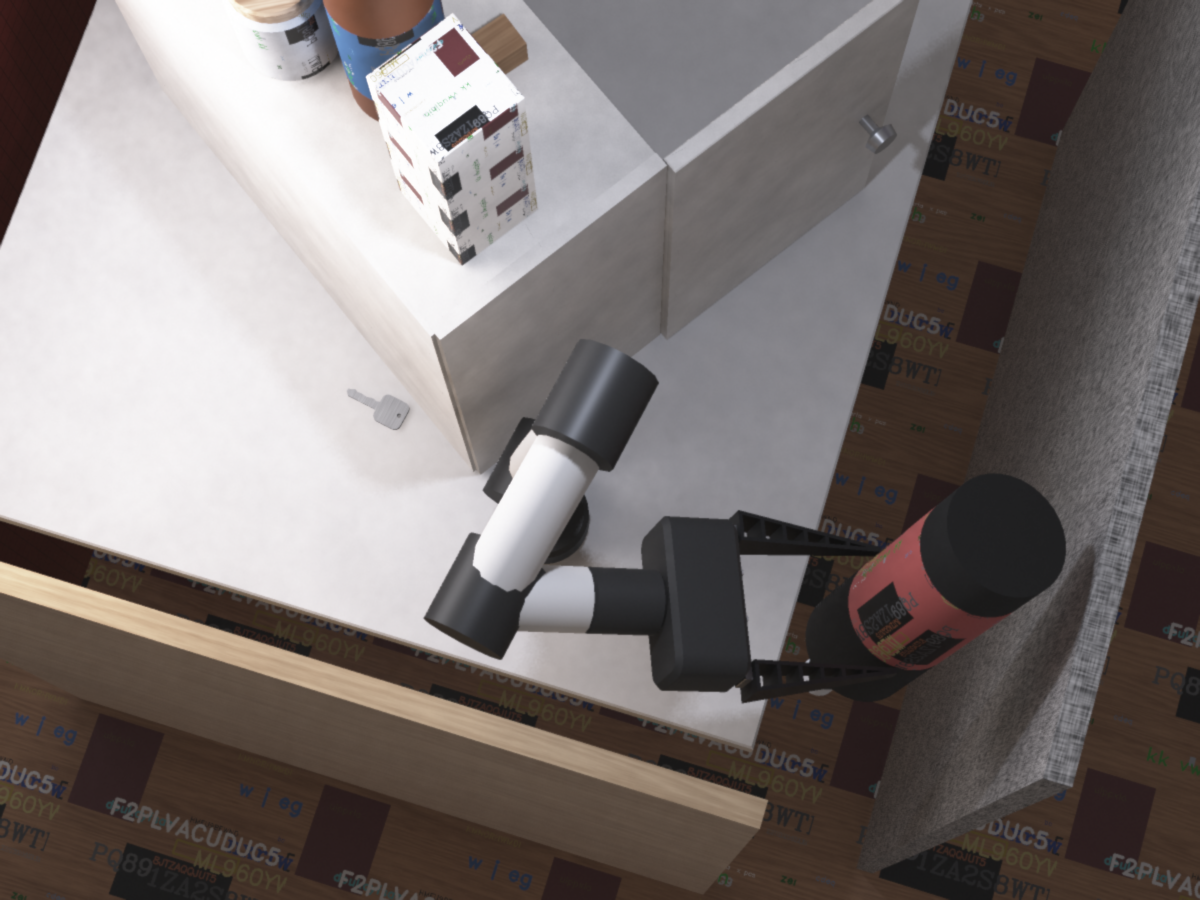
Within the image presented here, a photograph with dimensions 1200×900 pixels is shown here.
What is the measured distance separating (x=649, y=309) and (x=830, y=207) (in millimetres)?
219

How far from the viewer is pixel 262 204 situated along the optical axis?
6.357 feet

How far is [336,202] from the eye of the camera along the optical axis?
5.084 feet

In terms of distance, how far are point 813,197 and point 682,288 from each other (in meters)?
0.149

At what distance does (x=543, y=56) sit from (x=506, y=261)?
0.157 metres

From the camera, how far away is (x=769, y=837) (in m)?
2.650

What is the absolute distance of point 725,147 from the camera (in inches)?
62.35

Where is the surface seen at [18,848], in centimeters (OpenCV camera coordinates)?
(-70.8, 48.5, 266.0)

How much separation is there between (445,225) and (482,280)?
0.224 ft

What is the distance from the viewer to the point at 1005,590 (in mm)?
1425

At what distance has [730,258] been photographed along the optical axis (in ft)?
6.133

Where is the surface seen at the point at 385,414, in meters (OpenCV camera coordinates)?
(-0.191, -0.032, 1.945)

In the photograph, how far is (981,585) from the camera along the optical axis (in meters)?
1.422

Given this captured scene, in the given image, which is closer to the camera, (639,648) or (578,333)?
(578,333)

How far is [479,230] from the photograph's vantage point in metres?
1.499

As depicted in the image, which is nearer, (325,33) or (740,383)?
(325,33)
